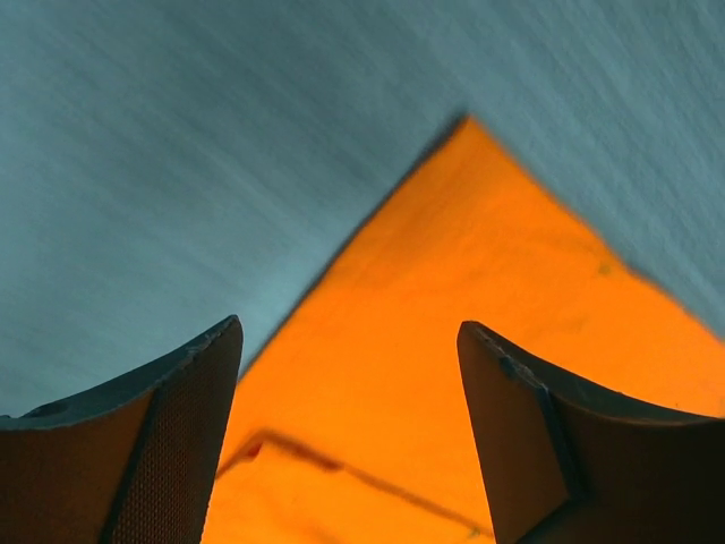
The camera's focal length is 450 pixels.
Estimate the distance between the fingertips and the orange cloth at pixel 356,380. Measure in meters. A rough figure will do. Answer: About 0.09m
